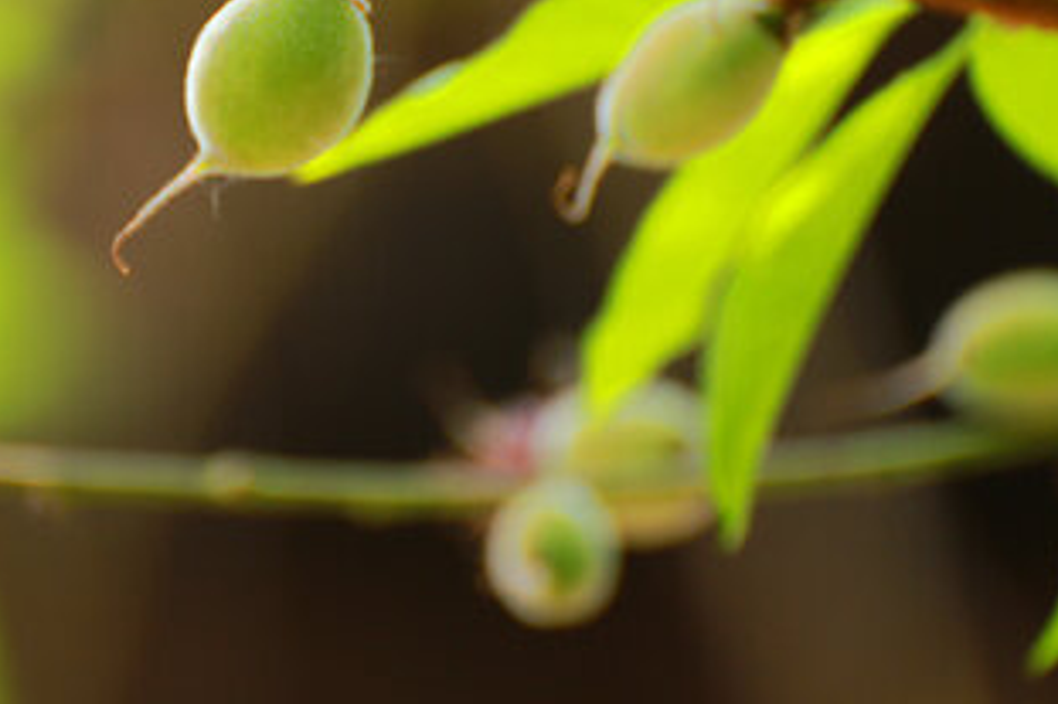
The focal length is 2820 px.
Check the photo: how much farther is the narrow pointed leaf at <801, 277> than the green unripe peach at <270, 83> in cm?

5.6 centimeters

Estimate how far from the lens the spot at pixel <590, 42> is. In cm, please.

26.0 centimeters

Which sits in front relative to the camera, the spot at pixel <226, 110> or the spot at pixel <1042, 334>?

the spot at pixel <226, 110>

What's the depth of the spot at pixel <246, 137> in this frame in cm?

22.5 centimeters

Could you work out the distance between the green unripe peach at <270, 83> and the narrow pointed leaf at <801, 277> in cm?

8.0 centimeters

Find the real distance, not the image one, between the spot at pixel <226, 110> and the spot at pixel <246, 137>. In cm, please.

0.3 centimeters

